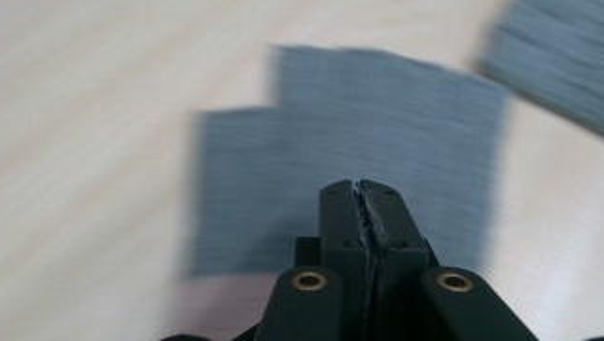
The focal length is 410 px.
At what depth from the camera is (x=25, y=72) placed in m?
0.191

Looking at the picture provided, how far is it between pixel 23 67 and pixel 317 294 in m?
0.190

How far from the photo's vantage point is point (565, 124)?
0.599ft

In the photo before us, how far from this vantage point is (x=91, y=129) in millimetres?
178

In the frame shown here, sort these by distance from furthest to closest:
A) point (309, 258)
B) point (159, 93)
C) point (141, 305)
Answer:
point (159, 93)
point (141, 305)
point (309, 258)

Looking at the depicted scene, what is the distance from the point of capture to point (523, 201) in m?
0.165

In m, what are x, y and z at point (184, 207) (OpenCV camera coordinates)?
(-0.046, 0.015, 0.164)

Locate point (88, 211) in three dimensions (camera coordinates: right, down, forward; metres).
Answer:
(-0.083, 0.016, 0.162)

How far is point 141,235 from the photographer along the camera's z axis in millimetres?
158

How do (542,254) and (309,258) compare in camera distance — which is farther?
(542,254)

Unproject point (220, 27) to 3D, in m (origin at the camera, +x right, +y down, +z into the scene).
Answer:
(-0.039, -0.069, 0.204)

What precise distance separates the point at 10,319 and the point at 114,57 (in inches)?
4.60

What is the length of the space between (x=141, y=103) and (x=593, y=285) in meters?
0.199

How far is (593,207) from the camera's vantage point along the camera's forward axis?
0.537 ft

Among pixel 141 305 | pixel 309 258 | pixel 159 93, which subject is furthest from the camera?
pixel 159 93

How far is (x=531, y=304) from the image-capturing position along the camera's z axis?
14.6cm

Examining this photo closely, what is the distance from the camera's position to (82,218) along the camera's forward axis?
16.1 centimetres

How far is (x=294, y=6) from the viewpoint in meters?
0.211

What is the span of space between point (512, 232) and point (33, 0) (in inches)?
9.68

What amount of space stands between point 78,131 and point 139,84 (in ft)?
0.108

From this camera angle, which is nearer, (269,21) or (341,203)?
(341,203)

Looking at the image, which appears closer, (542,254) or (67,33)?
(542,254)

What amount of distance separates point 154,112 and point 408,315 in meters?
0.146
